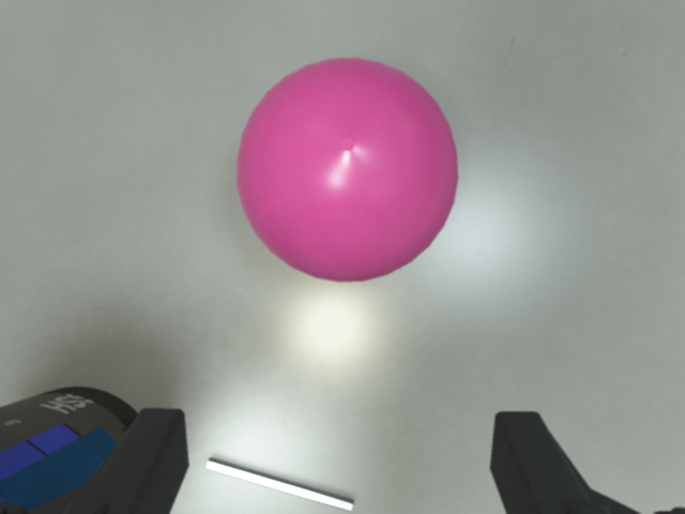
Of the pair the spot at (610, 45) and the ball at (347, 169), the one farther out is the spot at (610, 45).
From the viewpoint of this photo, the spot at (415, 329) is two hundred two millimetres away.
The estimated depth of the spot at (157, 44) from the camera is two hundred nine millimetres.
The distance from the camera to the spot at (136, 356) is two hundred one millimetres.
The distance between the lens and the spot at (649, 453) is one hundred ninety-nine millimetres.
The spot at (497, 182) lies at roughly two hundred five millimetres from the camera.
